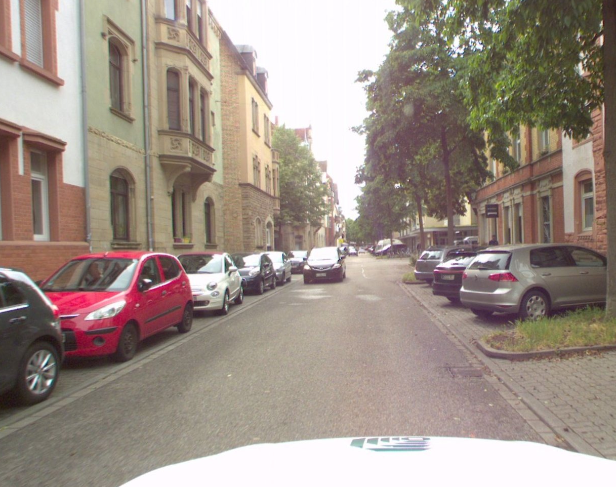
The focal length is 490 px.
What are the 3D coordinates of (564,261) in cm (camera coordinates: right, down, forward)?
(488, 33, 868)

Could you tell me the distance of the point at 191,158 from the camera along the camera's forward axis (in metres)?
17.4

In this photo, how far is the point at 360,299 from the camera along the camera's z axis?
14342 millimetres

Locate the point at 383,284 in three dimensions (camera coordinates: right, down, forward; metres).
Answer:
(3.07, 1.62, 19.05)

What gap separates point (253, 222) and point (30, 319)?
2569 cm

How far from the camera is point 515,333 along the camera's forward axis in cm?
726

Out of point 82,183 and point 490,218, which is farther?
point 490,218

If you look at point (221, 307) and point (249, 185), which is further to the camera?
point (249, 185)

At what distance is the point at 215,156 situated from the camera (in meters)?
24.0

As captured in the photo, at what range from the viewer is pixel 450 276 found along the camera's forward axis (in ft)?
37.8

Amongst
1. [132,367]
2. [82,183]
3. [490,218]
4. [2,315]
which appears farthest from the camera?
[490,218]

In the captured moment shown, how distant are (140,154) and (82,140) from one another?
10.6ft

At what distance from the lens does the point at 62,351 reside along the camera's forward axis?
19.4 ft

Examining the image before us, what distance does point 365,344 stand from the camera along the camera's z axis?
772cm

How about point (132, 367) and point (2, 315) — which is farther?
point (132, 367)

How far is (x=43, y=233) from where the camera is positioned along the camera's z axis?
11.8 m

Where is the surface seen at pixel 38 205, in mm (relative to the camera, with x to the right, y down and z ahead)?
(-5770, -814, 11881)

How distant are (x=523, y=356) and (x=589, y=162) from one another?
1316cm

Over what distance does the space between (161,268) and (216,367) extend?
9.44 feet

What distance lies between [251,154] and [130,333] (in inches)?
984

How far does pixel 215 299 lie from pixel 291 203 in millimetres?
38311

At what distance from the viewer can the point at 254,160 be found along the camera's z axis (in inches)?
1284

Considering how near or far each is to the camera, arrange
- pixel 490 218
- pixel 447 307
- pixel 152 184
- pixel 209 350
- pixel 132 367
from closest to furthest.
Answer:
pixel 132 367
pixel 209 350
pixel 447 307
pixel 152 184
pixel 490 218
